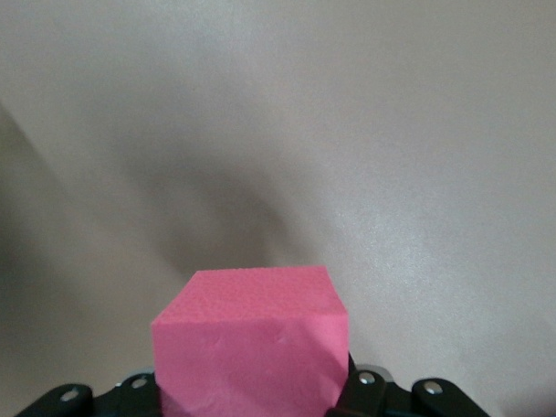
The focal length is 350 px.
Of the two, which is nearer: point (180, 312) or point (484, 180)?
point (180, 312)

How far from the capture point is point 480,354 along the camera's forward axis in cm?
24.7

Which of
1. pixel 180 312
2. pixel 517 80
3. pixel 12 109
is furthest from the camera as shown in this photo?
pixel 12 109

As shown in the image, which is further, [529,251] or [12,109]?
[12,109]

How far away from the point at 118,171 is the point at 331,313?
21.2 centimetres

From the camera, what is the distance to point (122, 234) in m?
0.264

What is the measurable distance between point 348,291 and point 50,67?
0.894ft

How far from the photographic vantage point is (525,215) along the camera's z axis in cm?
24.1

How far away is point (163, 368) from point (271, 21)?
230 millimetres

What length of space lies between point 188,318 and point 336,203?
162mm

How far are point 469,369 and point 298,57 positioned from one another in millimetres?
254

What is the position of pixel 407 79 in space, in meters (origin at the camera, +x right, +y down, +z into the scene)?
(0.090, -0.089, 0.243)

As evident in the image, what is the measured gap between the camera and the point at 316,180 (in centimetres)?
25.1

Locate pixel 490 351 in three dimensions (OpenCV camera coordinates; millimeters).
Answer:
(152, 102, 246)

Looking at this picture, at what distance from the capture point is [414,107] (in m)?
0.243

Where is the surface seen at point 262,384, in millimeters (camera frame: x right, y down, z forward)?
(-5, 54, 108)

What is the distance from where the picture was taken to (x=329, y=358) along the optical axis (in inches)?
4.28

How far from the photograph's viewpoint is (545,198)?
0.239 m

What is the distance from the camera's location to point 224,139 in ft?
0.836

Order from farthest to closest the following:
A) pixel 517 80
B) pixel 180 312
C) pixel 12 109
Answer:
pixel 12 109 → pixel 517 80 → pixel 180 312

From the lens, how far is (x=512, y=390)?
24.6cm

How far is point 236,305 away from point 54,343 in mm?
231
